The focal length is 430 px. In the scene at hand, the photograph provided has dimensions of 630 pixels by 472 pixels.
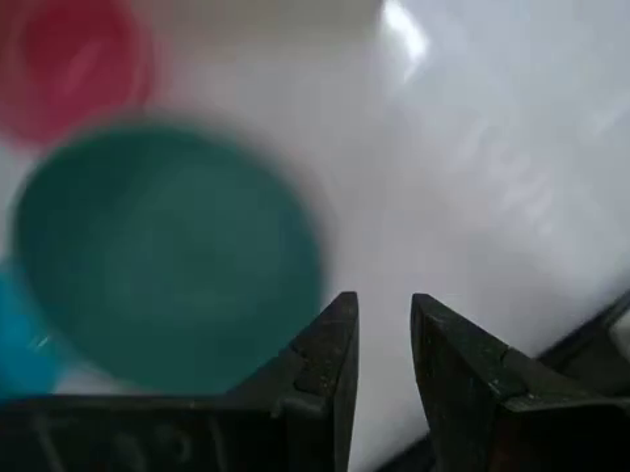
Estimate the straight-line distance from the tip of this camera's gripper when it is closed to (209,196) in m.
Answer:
0.15

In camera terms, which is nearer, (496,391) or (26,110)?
(496,391)

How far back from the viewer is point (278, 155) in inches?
11.43

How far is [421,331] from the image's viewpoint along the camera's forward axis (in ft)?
0.32

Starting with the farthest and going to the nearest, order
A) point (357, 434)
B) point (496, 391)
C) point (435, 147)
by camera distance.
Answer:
point (357, 434)
point (435, 147)
point (496, 391)

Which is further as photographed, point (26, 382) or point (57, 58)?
point (26, 382)

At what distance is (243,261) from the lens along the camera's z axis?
24.8 cm

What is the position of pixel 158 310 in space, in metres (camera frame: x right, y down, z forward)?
(-0.090, 0.043, 0.252)

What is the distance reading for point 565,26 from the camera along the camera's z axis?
0.810ft

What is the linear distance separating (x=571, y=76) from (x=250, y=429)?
297mm

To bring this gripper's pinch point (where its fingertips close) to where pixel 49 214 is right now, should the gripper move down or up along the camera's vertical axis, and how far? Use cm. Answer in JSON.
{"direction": "up", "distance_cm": 2.9}

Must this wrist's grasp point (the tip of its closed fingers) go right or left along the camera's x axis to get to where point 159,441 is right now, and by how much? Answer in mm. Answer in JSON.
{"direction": "left", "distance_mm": 32}

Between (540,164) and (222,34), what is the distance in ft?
0.73

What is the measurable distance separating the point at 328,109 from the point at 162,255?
138 mm

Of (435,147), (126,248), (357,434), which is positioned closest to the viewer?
(126,248)

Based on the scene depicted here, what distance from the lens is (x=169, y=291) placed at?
254 millimetres

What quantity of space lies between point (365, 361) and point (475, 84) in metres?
0.21

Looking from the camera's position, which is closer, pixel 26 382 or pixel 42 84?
pixel 42 84

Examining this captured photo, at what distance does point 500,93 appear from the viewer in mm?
261

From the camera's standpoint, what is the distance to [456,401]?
7.7 cm

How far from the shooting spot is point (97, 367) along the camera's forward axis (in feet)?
0.75

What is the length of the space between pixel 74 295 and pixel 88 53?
168 millimetres

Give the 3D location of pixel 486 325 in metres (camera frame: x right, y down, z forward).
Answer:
(0.123, 0.064, 0.294)

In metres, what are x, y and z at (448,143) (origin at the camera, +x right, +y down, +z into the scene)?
(0.088, -0.061, 0.272)

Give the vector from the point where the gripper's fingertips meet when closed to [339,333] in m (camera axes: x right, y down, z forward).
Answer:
(-0.014, 0.000, -0.027)

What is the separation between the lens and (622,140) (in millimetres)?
255

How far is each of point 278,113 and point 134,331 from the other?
161 millimetres
